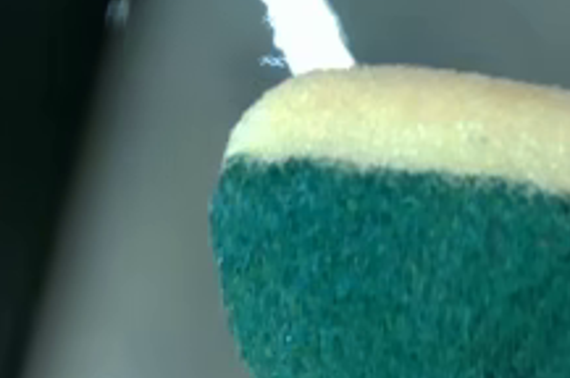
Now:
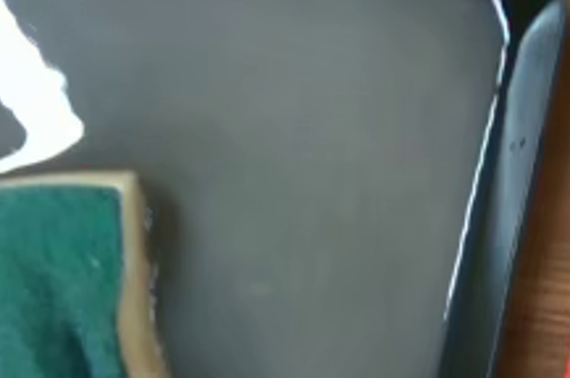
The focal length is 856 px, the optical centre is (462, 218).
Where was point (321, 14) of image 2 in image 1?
out of view
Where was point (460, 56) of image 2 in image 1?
out of view
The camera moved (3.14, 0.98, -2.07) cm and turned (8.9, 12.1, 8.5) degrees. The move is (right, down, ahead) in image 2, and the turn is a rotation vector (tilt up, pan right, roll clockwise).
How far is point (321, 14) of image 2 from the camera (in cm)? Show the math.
Same point in image 1: out of view, so can't triangulate
Depth ~ 23.1 cm
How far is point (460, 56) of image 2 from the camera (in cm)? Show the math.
Same point in image 1: out of view, so can't triangulate
Depth ~ 23.5 cm
